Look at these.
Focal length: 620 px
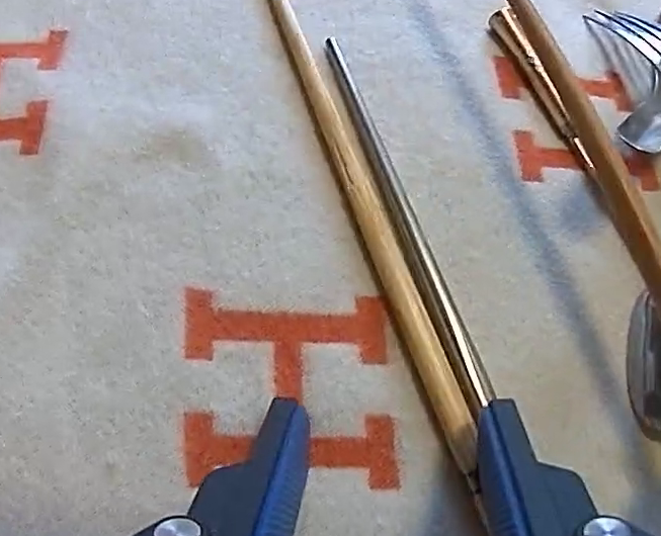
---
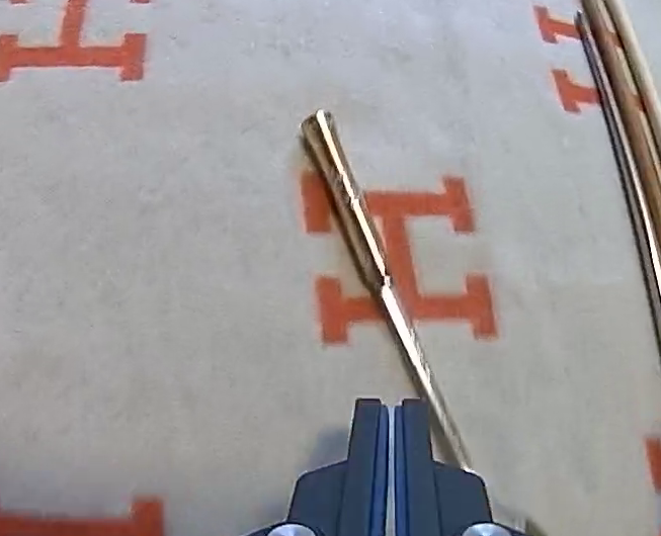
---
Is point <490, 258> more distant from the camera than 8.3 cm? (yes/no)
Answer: Yes.
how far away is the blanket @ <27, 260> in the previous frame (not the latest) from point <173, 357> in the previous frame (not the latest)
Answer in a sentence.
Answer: distance from point <173, 357> in the previous frame (not the latest) to the blanket @ <27, 260> in the previous frame (not the latest) is roughly 4.4 cm
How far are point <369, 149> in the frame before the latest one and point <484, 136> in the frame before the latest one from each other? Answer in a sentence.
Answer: The estimated distance from point <484, 136> in the frame before the latest one to point <369, 149> in the frame before the latest one is 3.3 cm.
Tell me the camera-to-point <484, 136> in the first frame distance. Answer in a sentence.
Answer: Point <484, 136> in the first frame has a depth from the camera of 16.6 cm.
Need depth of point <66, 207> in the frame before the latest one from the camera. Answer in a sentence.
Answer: Measured from the camera, point <66, 207> in the frame before the latest one is 14.5 cm away.
